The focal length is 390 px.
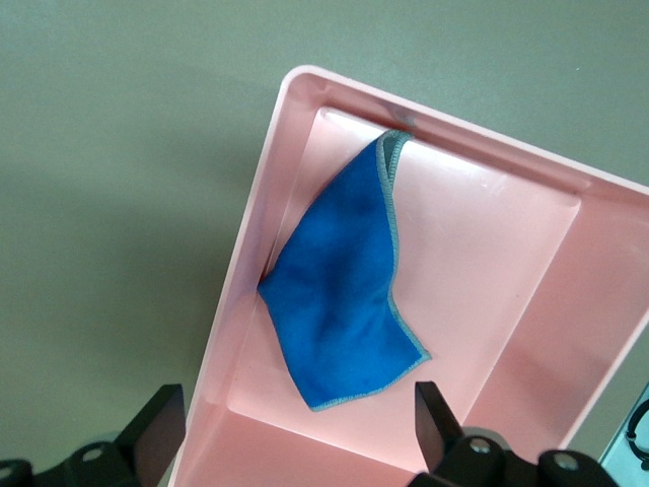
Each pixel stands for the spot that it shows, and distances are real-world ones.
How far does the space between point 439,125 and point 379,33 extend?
105mm

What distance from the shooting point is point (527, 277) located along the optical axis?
12.73 inches

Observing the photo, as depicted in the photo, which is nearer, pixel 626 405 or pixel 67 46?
pixel 67 46

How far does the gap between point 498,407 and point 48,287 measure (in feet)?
1.377

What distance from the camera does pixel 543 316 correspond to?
309 millimetres

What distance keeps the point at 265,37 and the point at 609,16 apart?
0.243m

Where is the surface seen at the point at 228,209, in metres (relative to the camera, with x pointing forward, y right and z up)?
(0.329, -0.082, 0.030)

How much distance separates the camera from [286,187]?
296mm

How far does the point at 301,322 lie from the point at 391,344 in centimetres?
7.8

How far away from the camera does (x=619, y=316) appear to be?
24.0 cm

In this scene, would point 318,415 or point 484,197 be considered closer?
point 484,197

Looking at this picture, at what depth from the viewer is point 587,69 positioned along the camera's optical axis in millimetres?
279

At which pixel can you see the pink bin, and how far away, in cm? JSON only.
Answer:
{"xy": [305, 203], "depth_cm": 32.4}

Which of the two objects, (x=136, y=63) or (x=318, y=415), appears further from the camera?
(x=318, y=415)

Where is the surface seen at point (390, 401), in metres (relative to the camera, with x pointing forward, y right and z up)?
(0.367, 0.060, -0.147)

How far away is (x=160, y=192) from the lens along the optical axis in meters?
0.330

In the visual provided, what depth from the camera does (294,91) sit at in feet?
0.723

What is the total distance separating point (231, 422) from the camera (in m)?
0.370
